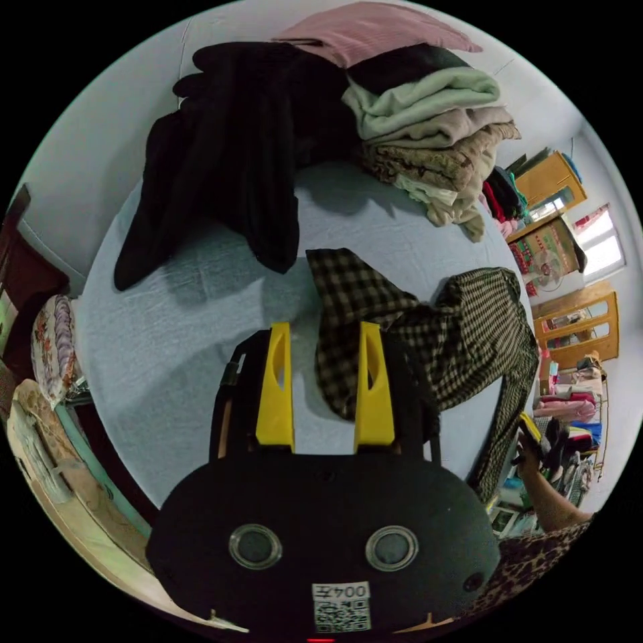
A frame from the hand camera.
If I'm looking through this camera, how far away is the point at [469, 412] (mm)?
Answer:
274
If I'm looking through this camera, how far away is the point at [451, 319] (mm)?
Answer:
268
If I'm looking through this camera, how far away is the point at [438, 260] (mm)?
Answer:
316
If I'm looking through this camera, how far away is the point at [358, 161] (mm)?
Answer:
286
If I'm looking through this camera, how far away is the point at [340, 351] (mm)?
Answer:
195
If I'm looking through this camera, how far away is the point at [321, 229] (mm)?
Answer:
239
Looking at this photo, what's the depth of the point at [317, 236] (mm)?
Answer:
234
